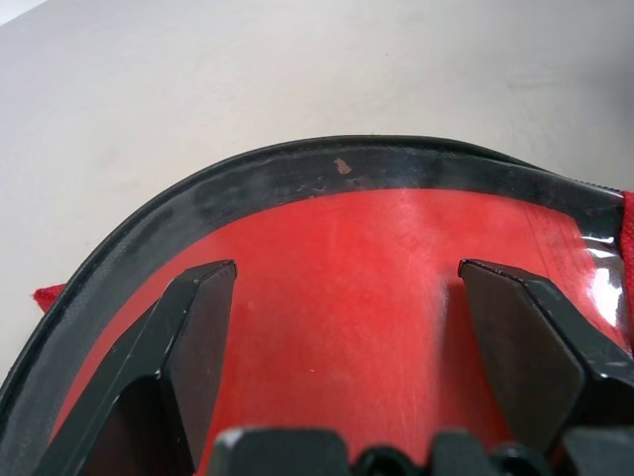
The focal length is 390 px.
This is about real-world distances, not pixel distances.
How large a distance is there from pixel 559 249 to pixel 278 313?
86mm

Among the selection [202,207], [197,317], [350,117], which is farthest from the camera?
[350,117]

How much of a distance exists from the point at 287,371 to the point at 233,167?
0.271 ft

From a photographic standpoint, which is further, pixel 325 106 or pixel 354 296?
pixel 325 106

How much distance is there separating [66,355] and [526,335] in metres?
0.124

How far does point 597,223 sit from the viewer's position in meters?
0.118

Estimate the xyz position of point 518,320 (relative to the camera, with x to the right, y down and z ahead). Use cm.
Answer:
(3.8, 1.6, 7.5)

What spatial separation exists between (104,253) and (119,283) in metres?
0.014

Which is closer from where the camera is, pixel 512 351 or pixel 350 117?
pixel 512 351

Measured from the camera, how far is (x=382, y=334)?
0.104 meters

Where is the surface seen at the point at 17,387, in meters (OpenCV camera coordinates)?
(-0.084, 0.041, 0.104)

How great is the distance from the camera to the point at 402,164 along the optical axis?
14.1 cm

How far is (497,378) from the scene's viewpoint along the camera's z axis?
0.084 meters

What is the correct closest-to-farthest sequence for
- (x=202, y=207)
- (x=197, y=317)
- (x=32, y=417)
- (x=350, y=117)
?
(x=197, y=317)
(x=32, y=417)
(x=202, y=207)
(x=350, y=117)

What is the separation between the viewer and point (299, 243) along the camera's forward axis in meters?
0.126

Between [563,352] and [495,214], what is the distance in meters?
0.069

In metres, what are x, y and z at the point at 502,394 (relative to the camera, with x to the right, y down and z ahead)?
(0.039, 0.033, 0.082)

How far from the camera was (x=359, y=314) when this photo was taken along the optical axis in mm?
108

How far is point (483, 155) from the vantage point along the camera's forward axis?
136mm

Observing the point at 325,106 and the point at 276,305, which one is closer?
the point at 276,305

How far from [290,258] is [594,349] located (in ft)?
0.272

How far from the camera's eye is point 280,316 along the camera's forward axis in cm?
11.1

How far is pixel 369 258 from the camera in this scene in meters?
0.119
